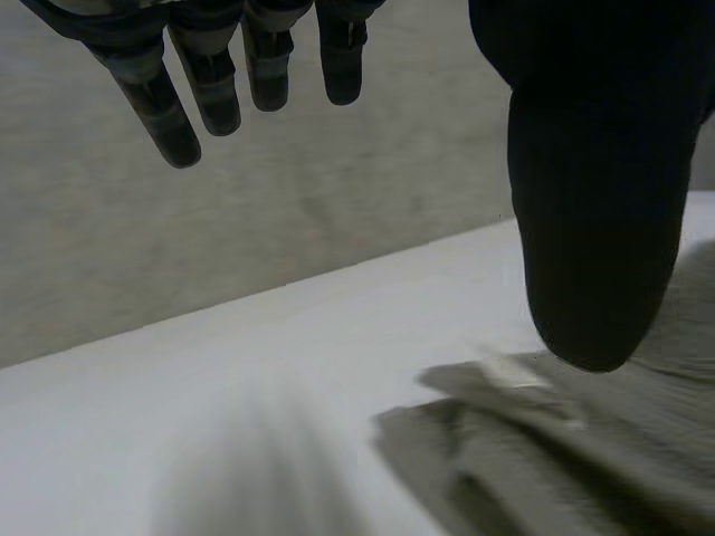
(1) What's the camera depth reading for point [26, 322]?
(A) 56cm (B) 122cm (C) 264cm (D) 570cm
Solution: A
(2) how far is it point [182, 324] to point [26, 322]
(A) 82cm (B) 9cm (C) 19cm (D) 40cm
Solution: C
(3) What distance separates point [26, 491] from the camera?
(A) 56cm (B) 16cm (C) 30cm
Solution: C
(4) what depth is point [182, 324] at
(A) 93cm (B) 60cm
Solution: B
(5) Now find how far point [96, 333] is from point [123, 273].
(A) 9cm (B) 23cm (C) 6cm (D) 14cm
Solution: A
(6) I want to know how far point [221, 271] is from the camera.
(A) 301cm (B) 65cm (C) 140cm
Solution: B
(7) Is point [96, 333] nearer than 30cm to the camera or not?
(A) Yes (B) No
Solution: B
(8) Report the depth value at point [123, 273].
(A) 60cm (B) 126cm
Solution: A
